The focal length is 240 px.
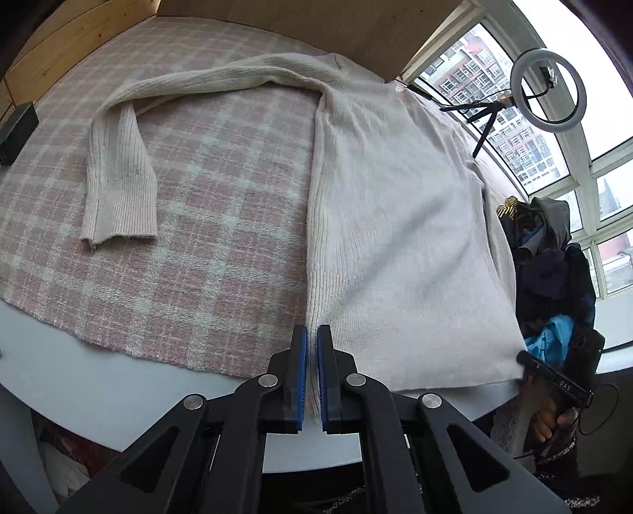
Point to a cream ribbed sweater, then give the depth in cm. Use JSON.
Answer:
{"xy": [399, 222], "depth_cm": 23.1}

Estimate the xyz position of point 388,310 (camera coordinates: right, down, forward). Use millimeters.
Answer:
(60, 35, 187)

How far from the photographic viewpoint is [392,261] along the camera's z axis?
208mm

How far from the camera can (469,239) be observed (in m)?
0.29

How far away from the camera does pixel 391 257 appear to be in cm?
20.9

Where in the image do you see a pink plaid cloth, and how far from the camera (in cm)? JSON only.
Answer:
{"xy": [205, 237], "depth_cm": 16.8}

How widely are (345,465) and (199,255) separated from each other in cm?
20.6

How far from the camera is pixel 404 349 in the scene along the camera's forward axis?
0.18 meters

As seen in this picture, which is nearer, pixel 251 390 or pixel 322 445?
pixel 251 390

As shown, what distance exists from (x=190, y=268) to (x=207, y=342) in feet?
0.17

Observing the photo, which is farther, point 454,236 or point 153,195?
point 454,236

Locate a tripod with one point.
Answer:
(545, 91)

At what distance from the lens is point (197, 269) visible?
0.521ft

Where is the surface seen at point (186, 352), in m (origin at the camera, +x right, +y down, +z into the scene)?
(-0.086, 0.057, 0.140)

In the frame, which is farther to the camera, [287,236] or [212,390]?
[287,236]

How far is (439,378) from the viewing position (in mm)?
184

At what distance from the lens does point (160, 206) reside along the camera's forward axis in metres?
0.16

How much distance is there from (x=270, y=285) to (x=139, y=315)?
10.1 centimetres

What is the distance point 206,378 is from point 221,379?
0.036ft

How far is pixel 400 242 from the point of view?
0.726ft
